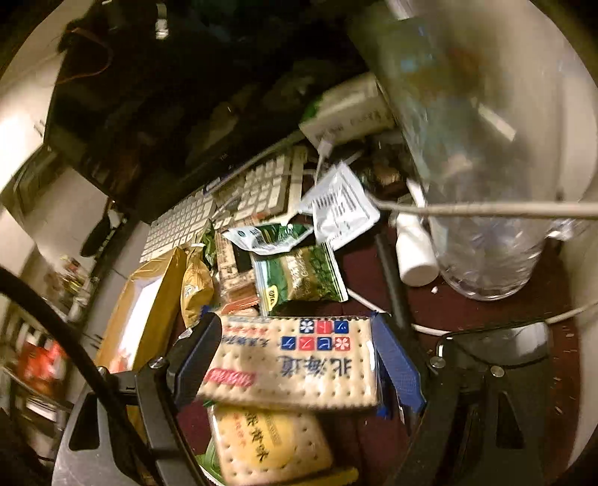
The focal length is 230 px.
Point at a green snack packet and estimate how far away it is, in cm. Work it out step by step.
Pixel: (304, 274)
Endpoints: (256, 286), (339, 270)
Span in the image = sqrt((339 - 256)**2 + (286 - 270)**2) = 85 px
True span ~ 6.4 cm
Depth = focal length * true span / span in the image = 230 * 6.4 / 85 = 17.3 cm
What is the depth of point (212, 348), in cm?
9.2
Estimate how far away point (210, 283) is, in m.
0.215
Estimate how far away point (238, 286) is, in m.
0.182
